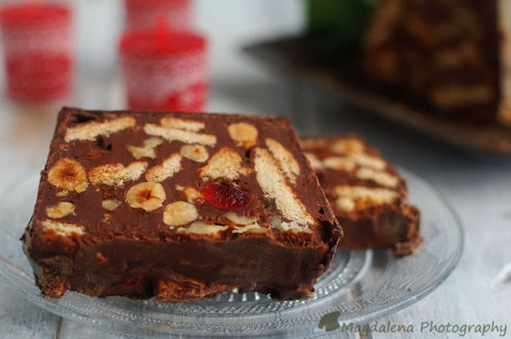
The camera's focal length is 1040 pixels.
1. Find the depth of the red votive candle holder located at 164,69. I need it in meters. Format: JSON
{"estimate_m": 0.484}
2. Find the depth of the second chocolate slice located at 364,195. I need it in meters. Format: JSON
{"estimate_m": 0.375}
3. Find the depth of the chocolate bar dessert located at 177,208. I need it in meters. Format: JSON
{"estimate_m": 0.328}
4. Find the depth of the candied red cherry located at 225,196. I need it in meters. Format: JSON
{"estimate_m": 0.333}
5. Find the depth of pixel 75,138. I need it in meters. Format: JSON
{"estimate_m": 0.353}
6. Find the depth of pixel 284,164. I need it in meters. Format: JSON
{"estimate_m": 0.357}
